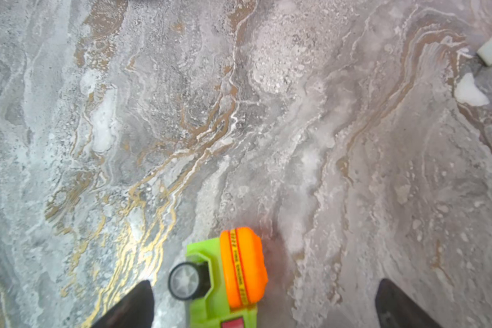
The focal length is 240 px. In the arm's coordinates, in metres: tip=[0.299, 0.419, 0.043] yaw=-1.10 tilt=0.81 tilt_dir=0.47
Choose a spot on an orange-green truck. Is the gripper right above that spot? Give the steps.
Orange-green truck: at (220, 295)
Going straight down, the gripper lands at: (262, 290)
Error right in the picture ≈ -0.017 m
Error up in the picture ≈ -0.001 m
Picture right, in the arm's axes = (cos(yaw), sin(yaw)) = (cos(-1.10), sin(-1.10)) = (0.454, -0.891)
Picture up, in the arm's axes = (-sin(yaw), cos(yaw)) = (0.891, 0.454)
Move = error right × picture right + error up × picture up = -0.017 × (0.454, -0.891) + (-0.001) × (0.891, 0.454) = (-0.009, 0.015) m
Goal = tip + move = (0.299, 0.419) + (-0.009, 0.015) = (0.290, 0.434) m
Distance to move = √((-0.009)² + 0.015²) = 0.017 m
Lined up (within 0.02 m)? 0.017 < 0.02, so yes
